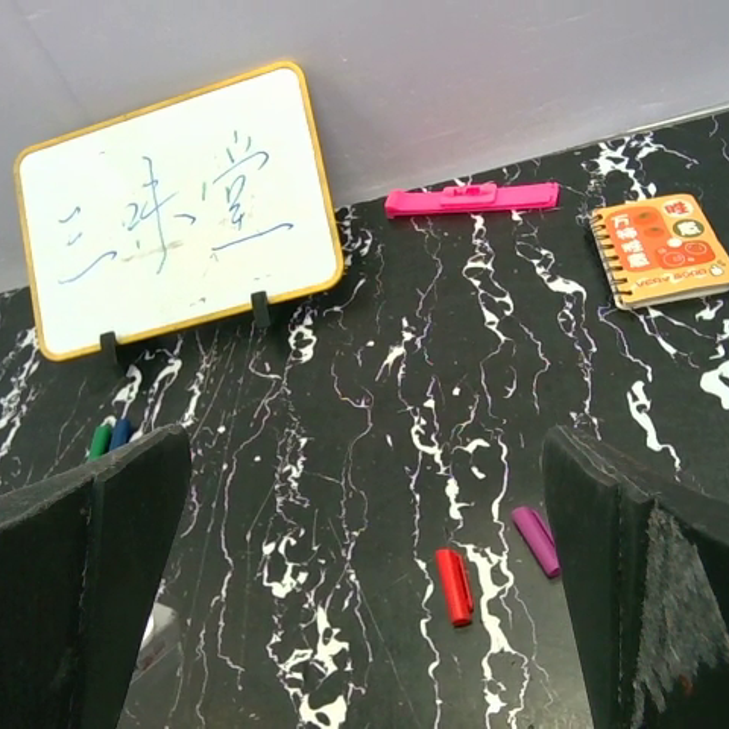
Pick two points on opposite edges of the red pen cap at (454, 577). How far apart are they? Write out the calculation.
Actual size ≈ 4.2 cm
Endpoints: (448, 549), (465, 624)
Apparent size = √((465 - 448)² + (624 - 549)²) = 77 px
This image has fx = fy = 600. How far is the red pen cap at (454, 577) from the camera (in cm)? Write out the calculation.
Depth = focal length × actual size / apparent size = 600 × 4.2 / 77 = 32.7 cm
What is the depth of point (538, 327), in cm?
44.3
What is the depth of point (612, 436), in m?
0.374
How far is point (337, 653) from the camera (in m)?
0.340
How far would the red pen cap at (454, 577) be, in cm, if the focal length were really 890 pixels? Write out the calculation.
Depth = focal length × actual size / apparent size = 890 × 4.2 / 77 = 48.5 cm
